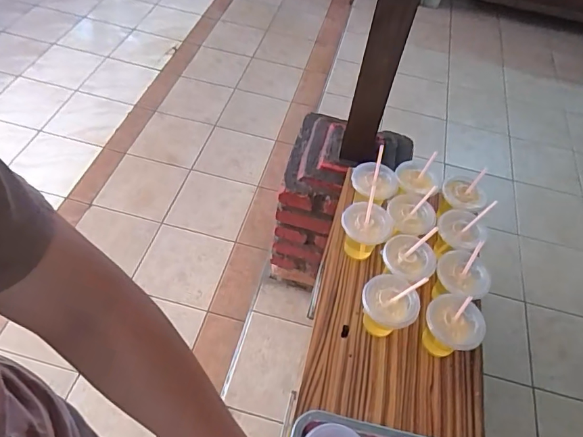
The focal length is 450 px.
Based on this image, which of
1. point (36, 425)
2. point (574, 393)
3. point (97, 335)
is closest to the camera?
point (97, 335)

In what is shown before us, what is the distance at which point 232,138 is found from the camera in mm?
2042

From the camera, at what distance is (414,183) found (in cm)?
88.1

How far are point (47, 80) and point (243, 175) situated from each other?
1067 millimetres

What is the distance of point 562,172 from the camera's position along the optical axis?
1.939m

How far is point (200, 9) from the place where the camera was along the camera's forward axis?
2.473 m

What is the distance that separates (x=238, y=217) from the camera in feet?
5.791

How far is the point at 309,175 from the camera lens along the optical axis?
116.1 centimetres

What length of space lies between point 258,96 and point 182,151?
511 mm

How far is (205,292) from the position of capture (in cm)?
155.0

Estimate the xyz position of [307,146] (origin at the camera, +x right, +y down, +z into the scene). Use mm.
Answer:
(44, -199, 1230)

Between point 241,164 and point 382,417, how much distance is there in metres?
1.424

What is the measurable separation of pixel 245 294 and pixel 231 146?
0.752m

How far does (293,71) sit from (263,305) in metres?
1.376

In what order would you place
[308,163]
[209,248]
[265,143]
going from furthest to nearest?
[265,143]
[209,248]
[308,163]

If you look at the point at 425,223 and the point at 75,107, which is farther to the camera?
the point at 75,107

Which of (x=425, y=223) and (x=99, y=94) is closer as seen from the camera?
(x=425, y=223)

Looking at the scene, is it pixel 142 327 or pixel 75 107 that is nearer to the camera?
pixel 142 327

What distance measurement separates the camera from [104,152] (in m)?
1.860

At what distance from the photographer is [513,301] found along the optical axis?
1.509m

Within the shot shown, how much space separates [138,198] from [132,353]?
1512mm

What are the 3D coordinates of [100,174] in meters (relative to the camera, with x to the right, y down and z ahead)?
(-0.769, -0.177, 1.794)

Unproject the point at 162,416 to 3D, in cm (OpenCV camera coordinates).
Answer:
(-11.8, 18.1, 40.9)
